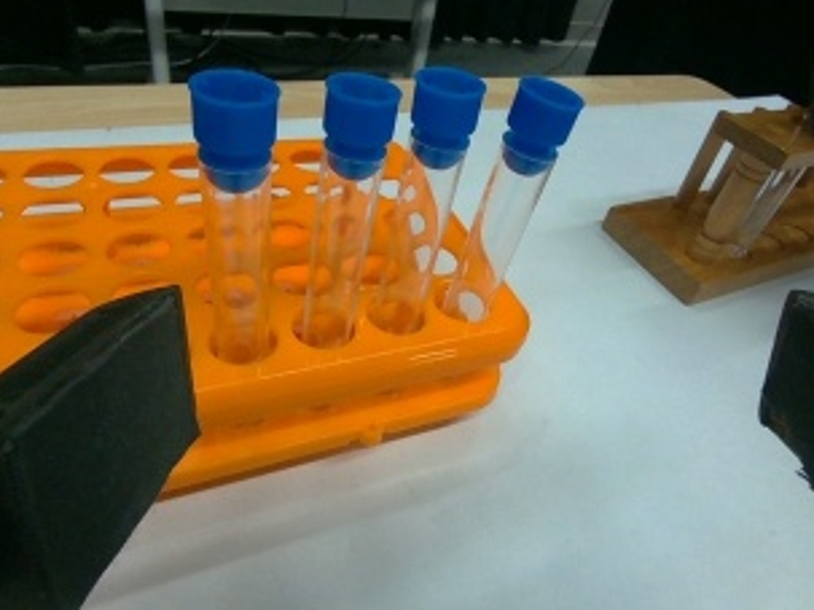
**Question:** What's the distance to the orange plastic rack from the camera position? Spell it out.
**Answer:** One hundred seventy-one millimetres

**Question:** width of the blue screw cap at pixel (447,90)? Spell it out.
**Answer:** Fifteen millimetres

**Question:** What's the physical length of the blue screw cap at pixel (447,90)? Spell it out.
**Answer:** Twenty-three millimetres

